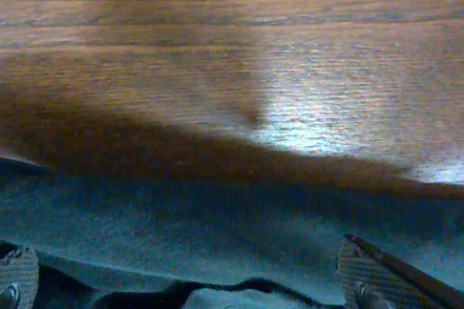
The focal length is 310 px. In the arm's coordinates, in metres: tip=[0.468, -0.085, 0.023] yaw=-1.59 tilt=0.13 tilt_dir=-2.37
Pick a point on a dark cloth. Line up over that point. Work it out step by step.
Dark cloth: at (152, 246)
Spot straight below the gripper: (184, 226)
Offset right in the picture ≈ -0.011 m
Offset up in the picture ≈ -0.006 m
Picture right, in the arm's axes = (cos(yaw), sin(yaw)) = (cos(-1.59), sin(-1.59)) = (-0.019, -1.000)
Picture up, in the arm's axes = (-sin(yaw), cos(yaw)) = (1.000, -0.019)
Move = offset right · picture right + offset up · picture up = -0.011 · (-0.019, -1.000) + (-0.006) · (1.000, -0.019) = (-0.006, 0.011) m
Goal = tip + move = (0.468, -0.085) + (-0.006, 0.011) = (0.462, -0.074) m
Length of the move = √((-0.006)² + 0.011²) = 0.013 m
Lined up before the move (within 0.02 m)? 0.013 < 0.02, so yes
